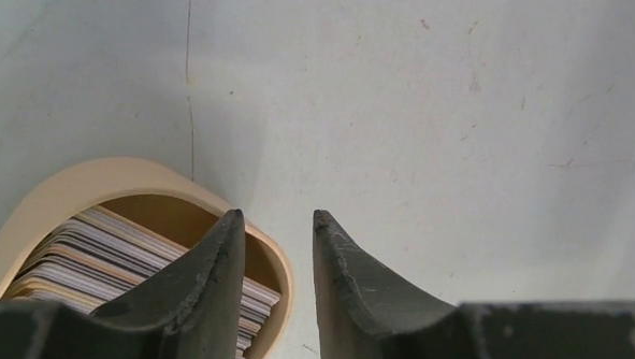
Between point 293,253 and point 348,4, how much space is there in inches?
4.70

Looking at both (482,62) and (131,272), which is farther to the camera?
(482,62)

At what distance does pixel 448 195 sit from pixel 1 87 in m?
0.235

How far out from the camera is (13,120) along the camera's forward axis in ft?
0.465

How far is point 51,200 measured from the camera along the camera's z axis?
0.133 meters

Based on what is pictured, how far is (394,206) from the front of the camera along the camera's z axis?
0.261 m

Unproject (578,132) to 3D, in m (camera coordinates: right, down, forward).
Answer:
(0.188, -0.034, 0.346)

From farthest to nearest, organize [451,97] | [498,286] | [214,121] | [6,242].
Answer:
1. [498,286]
2. [451,97]
3. [214,121]
4. [6,242]

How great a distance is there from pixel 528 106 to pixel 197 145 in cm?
21.9

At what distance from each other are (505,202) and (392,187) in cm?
11.0

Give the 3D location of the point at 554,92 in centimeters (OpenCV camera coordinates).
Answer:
(15.5, -5.7, 31.2)

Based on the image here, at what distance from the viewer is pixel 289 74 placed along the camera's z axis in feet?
0.639

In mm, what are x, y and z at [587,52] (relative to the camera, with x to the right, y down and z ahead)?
(179, -85, 317)

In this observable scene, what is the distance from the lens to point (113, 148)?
0.163m

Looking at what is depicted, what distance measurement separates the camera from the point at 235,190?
0.199 metres

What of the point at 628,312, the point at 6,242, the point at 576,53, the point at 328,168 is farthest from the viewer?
the point at 576,53

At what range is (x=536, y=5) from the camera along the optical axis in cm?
27.2

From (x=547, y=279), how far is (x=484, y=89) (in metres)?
0.209

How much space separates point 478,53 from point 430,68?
0.037 meters

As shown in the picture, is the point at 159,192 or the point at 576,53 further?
the point at 576,53

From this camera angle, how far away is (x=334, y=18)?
198 millimetres

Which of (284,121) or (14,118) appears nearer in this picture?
(14,118)

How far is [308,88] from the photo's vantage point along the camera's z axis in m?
0.203
